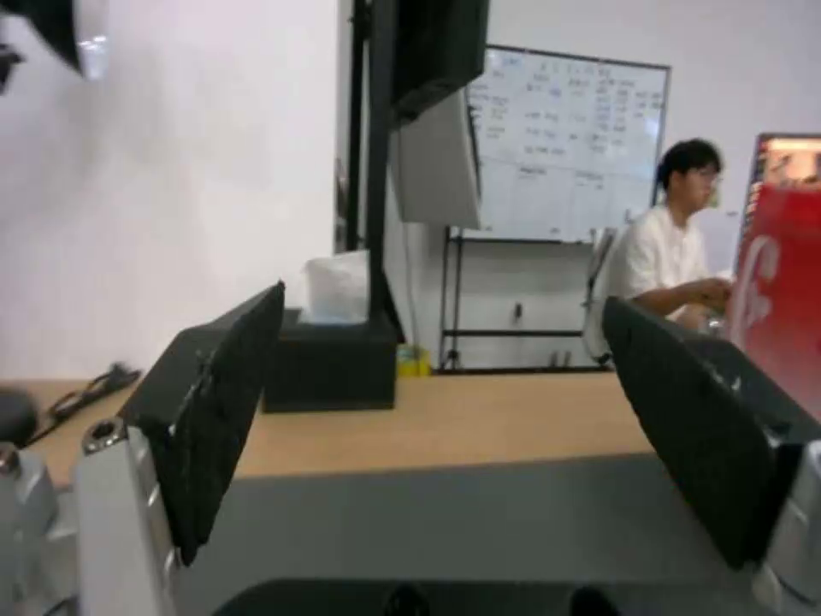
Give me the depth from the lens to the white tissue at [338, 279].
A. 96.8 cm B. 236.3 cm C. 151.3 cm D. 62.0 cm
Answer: D.
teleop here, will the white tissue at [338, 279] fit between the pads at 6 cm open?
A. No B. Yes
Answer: A.
